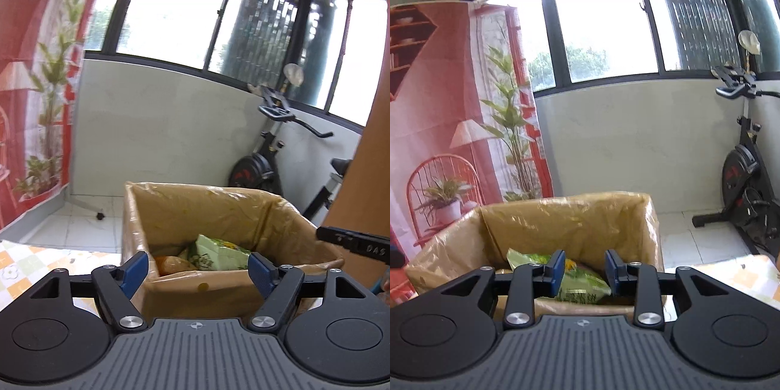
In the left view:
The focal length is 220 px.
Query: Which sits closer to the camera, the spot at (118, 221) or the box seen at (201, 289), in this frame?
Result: For the spot at (118, 221) versus the box seen at (201, 289), closer to the camera is the box seen at (201, 289).
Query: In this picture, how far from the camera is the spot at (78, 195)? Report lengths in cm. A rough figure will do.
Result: Relative to the camera, the spot at (78, 195) sits at a depth of 152 cm.
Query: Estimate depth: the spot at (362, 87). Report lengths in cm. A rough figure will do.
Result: The spot at (362, 87) has a depth from the camera of 105 cm.
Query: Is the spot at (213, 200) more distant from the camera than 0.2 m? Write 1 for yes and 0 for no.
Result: 1
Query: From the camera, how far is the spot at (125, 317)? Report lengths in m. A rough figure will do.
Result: The camera sees the spot at (125, 317) at a depth of 0.06 m.
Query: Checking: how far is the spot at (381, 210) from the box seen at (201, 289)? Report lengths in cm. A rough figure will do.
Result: In the real scene, the spot at (381, 210) and the box seen at (201, 289) are separated by 59 cm, point to point.
